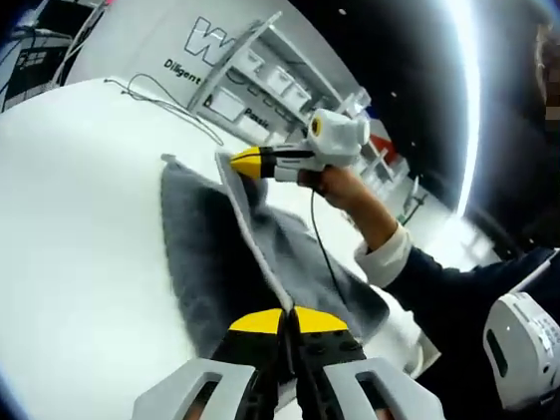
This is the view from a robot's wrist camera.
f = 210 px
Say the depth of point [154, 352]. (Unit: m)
About 0.087 m from the camera.

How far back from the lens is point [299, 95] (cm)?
219.0 cm from the camera.

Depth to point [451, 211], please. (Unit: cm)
Roughly 457.6 cm.

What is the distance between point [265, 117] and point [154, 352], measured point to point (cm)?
Around 310.9 cm.

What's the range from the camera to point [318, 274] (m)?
Depth: 0.327 m.

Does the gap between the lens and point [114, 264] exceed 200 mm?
no

